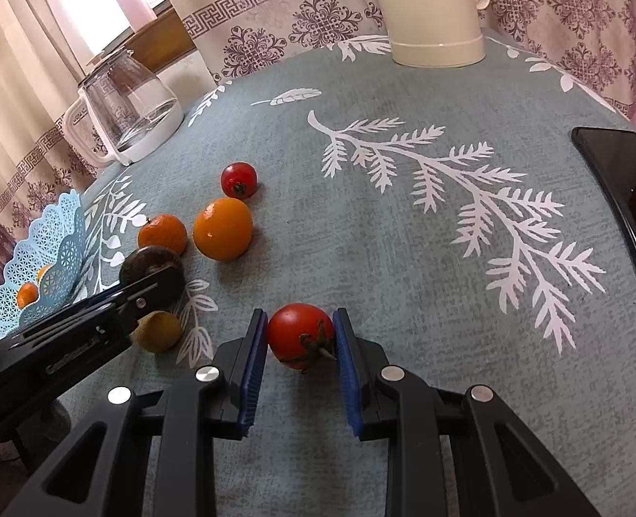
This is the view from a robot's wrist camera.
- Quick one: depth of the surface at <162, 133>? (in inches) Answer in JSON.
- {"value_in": 16.5}
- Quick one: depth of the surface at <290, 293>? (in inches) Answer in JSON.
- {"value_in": 6.0}
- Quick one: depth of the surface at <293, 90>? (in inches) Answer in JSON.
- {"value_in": 12.9}
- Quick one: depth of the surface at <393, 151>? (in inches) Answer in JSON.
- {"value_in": 7.6}
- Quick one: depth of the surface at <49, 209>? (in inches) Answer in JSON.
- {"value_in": 11.5}
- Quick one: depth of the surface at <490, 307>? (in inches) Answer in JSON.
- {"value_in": 4.4}
